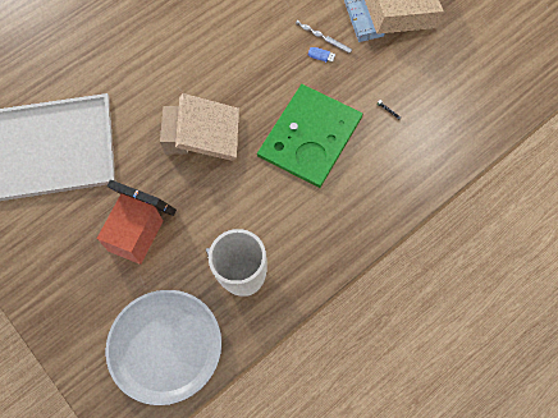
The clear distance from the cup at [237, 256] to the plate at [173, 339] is 3.5 cm.
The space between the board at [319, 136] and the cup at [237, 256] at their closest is 14.0 cm.
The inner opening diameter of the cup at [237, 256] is 6.6 cm.
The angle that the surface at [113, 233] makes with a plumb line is 90 deg.
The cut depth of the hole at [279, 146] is 1.0 cm.
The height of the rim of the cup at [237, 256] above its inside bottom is 9.7 cm.
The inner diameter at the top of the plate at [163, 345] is 14.8 cm.
